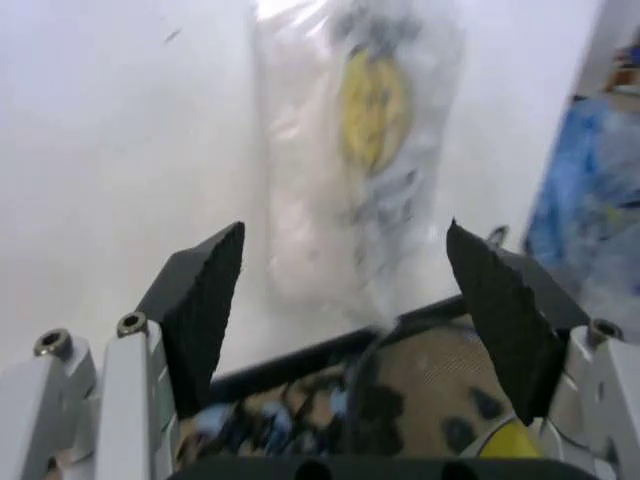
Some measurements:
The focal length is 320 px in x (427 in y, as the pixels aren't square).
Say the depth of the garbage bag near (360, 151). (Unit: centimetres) 39.6 cm, roughly.
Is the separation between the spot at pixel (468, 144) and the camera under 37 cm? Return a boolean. False
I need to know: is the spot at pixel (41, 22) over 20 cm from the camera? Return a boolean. True
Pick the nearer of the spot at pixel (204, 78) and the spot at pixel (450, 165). It's the spot at pixel (204, 78).
